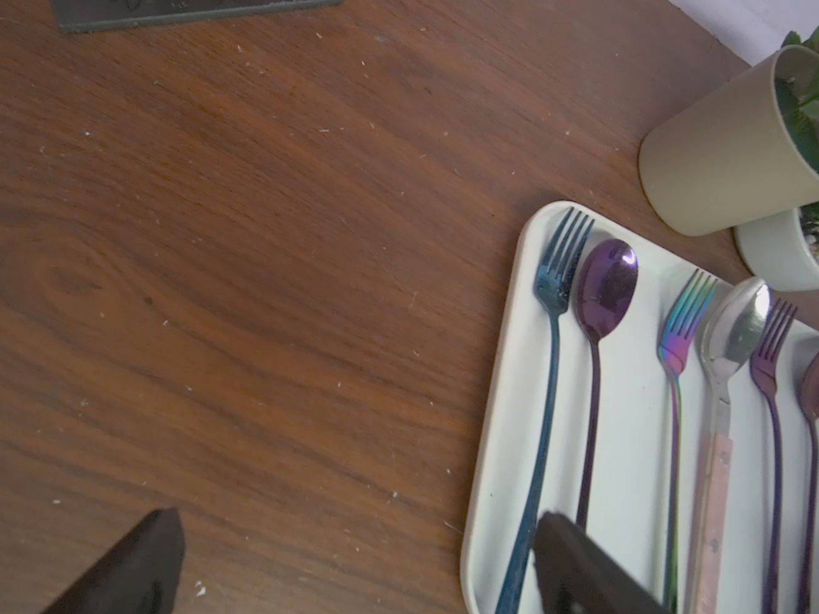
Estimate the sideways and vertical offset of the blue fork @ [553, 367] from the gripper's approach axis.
0.115m right, 0.063m down

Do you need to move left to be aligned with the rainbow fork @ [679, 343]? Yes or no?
no

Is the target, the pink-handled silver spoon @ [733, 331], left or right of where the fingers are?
right

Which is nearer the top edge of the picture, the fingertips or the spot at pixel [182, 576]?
the fingertips

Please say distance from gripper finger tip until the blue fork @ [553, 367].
0.183m

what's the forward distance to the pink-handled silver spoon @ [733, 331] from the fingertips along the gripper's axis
0.163m

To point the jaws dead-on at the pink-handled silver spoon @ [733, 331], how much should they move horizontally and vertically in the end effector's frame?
0.247m right, 0.063m down

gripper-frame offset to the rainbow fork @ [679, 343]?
0.216m right, 0.074m down, 0.165m forward

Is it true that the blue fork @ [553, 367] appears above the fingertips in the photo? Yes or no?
yes

